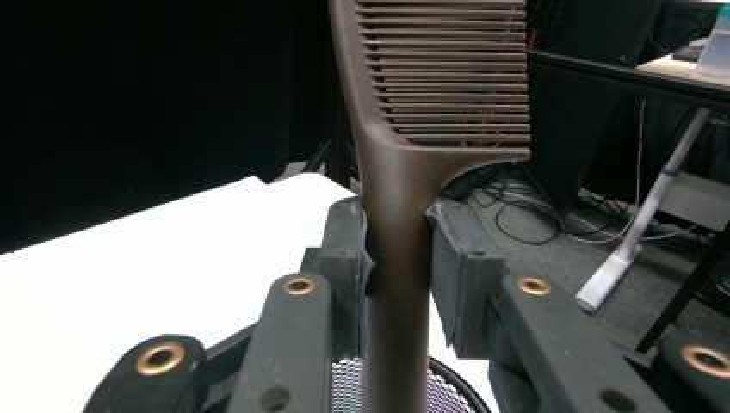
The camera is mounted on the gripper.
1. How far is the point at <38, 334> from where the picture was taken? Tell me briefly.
The point at <38, 334> lies at roughly 0.269 m from the camera.
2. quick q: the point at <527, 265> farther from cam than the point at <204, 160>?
yes
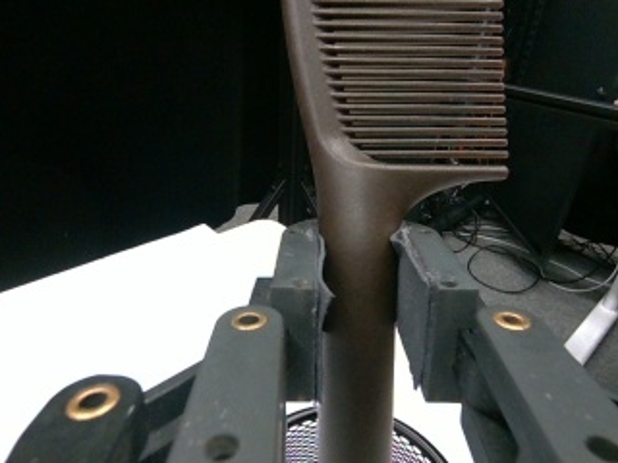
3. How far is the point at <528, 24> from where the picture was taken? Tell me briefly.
The point at <528, 24> lies at roughly 1.447 m from the camera.
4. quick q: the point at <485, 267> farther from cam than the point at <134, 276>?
yes
